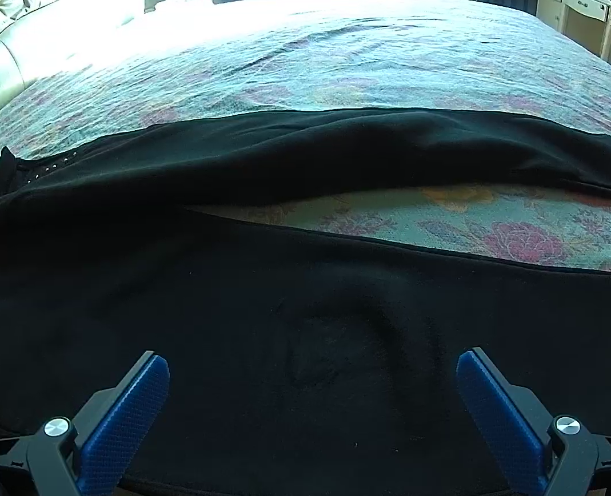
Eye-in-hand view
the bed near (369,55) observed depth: 55cm
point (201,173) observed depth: 28cm
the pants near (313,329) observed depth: 20cm
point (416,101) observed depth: 40cm
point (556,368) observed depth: 16cm
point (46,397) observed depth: 17cm
